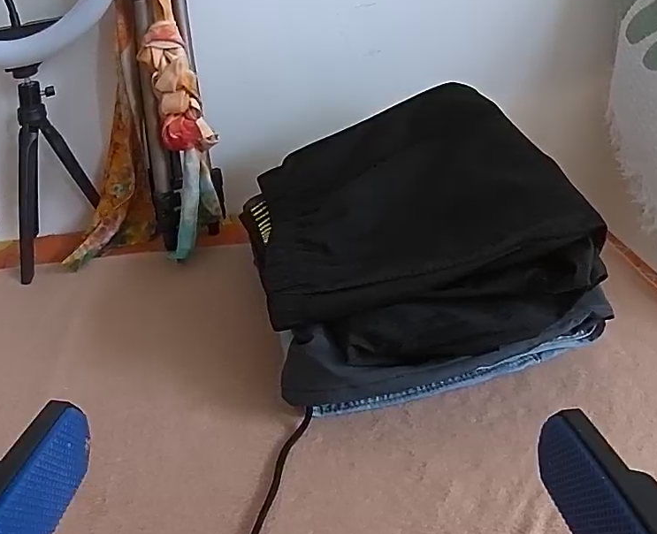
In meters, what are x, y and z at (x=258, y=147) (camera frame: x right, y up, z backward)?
(-0.081, 0.139, -0.623)

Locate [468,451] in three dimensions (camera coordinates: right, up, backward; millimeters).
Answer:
(92, -121, -339)

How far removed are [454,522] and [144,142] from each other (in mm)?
467

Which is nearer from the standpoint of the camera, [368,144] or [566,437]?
[566,437]

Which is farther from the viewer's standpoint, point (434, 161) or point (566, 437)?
point (434, 161)

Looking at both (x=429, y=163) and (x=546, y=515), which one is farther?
(x=429, y=163)

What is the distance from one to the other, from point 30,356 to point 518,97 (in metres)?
0.615

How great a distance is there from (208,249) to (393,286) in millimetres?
289

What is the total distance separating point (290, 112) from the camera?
0.608 m

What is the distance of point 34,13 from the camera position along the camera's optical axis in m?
0.484

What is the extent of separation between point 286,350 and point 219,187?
0.257 meters

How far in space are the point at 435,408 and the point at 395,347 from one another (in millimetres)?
72

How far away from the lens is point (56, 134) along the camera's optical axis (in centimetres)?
52.6

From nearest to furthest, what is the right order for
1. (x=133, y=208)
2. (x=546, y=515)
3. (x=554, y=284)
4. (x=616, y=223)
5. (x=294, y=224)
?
(x=546, y=515) < (x=554, y=284) < (x=294, y=224) < (x=133, y=208) < (x=616, y=223)

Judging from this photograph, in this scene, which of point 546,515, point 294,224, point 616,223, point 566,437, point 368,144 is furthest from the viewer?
point 616,223

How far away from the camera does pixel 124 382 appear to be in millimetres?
396

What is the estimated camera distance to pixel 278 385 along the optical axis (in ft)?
1.300

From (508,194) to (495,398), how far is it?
5.74 inches

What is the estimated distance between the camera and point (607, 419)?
0.352m

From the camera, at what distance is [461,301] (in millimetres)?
339

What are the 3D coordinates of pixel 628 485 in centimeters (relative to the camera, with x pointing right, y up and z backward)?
(5.1, -3.7, -7.8)

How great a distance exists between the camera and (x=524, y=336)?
0.323 m

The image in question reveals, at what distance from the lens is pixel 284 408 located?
37.7cm
